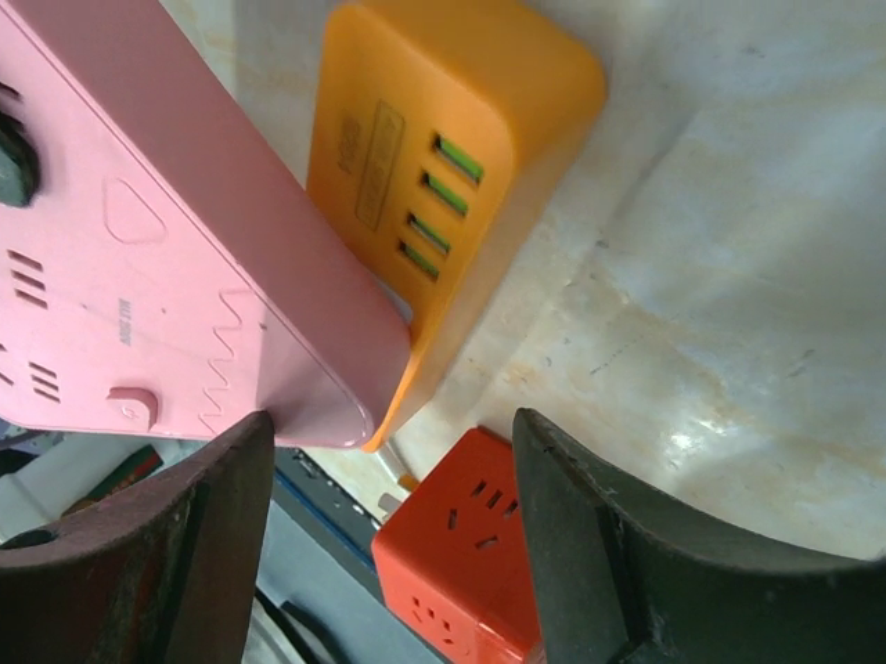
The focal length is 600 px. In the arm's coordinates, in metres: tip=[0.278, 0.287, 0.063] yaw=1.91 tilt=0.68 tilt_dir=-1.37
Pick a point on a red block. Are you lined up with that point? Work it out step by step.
Red block: at (468, 555)
Going straight down, the gripper lands at: (395, 418)
Gap right in the picture ≈ 0.022 m
Gap up in the picture ≈ -0.065 m
Picture right, in the arm's axes = (cos(yaw), sin(yaw)) = (cos(1.91), sin(1.91)) = (-0.333, 0.943)
Picture up, in the arm's axes = (-sin(yaw), cos(yaw)) = (-0.943, -0.333)
Move = gap right · picture right + gap up · picture up = 0.022 · (-0.333, 0.943) + (-0.065) · (-0.943, -0.333) = (0.054, 0.042) m
Target = tip + move = (0.278, 0.287) + (0.054, 0.042) = (0.332, 0.329) m
Length of the move = √(0.054² + 0.042²) = 0.068 m
Lined up (within 0.02 m)? 0.068 ≥ 0.02, so no
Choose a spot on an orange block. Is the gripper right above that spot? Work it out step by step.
Orange block: at (447, 151)
Going straight down, the gripper lands at: (395, 418)
Gap right in the picture ≈ 0.001 m
Gap up in the picture ≈ 0.065 m
Picture right, in the arm's axes = (cos(yaw), sin(yaw)) = (cos(1.91), sin(1.91)) = (-0.333, 0.943)
Picture up, in the arm's axes = (-sin(yaw), cos(yaw)) = (-0.943, -0.333)
Move = gap right · picture right + gap up · picture up = 0.001 · (-0.333, 0.943) + 0.065 · (-0.943, -0.333) = (-0.062, -0.021) m
Target = tip + move = (0.278, 0.287) + (-0.062, -0.021) = (0.216, 0.266) m
Length of the move = √((-0.062)² + (-0.021)²) = 0.065 m
Lined up (within 0.02 m)? 0.065 ≥ 0.02, so no
